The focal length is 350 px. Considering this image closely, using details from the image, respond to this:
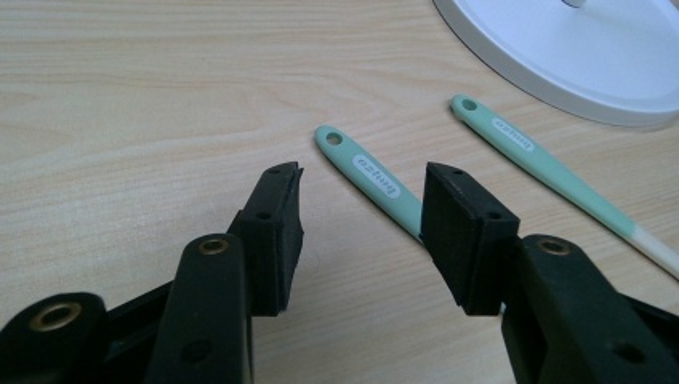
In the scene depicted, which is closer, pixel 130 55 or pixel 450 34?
pixel 130 55

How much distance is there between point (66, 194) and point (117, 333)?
8.5cm

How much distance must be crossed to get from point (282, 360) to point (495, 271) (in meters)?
0.07

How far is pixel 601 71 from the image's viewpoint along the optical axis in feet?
0.70

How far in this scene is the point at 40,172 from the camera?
0.407 ft

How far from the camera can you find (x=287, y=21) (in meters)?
0.19

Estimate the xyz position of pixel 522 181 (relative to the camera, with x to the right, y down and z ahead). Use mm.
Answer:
(91, -5, 171)

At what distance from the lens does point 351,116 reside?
0.548ft

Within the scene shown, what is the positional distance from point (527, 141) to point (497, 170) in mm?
22

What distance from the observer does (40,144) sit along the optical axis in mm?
129

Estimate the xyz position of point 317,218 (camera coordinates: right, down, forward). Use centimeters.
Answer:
(-0.9, 1.0, 13.9)

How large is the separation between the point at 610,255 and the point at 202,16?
231 millimetres

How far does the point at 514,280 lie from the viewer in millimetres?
74

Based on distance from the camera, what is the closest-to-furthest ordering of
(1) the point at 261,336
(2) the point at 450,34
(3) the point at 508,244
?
1. (3) the point at 508,244
2. (1) the point at 261,336
3. (2) the point at 450,34

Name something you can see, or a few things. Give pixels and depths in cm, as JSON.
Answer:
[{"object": "white stand", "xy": [561, 55], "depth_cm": 21.1}, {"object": "mint-handled brush", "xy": [369, 172], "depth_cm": 14.5}, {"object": "spatula", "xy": [553, 172], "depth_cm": 16.9}]

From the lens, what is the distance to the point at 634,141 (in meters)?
0.20

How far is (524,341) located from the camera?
0.225 feet

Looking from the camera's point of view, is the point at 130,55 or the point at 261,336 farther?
the point at 130,55
